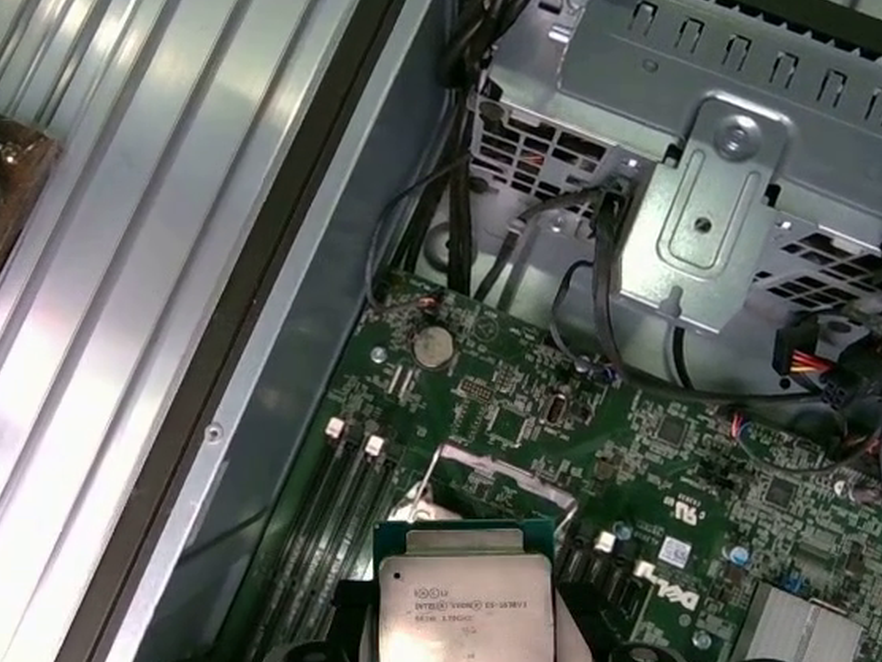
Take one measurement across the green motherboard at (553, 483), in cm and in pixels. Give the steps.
Real size ~ 28.2 cm
Opposite edges: (295, 464), (880, 509)
Size in the image = sqrt((880 - 295)**2 + (509 - 464)**2) = 587 px
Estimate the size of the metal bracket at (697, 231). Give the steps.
Real size ~ 8.5 cm
Opposite edges: (666, 315), (745, 109)
Size in the image = sqrt((745 - 666)**2 + (315 - 109)**2) = 221 px
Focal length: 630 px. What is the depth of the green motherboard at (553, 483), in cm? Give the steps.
Distance from the camera = focal length * real size / size in the image = 630 * 28.2 / 587 = 30.3 cm
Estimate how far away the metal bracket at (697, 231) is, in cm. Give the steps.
Distance from the camera = focal length * real size / size in the image = 630 * 8.5 / 221 = 24.2 cm
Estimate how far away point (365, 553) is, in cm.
30.2
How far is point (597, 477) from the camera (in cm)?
30.4
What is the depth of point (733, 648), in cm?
29.2
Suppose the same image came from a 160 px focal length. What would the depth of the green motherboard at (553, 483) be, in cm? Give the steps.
Distance from the camera = focal length * real size / size in the image = 160 * 28.2 / 587 = 7.7 cm
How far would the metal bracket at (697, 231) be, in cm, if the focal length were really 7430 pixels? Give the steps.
Distance from the camera = focal length * real size / size in the image = 7430 * 8.5 / 221 = 285.8 cm
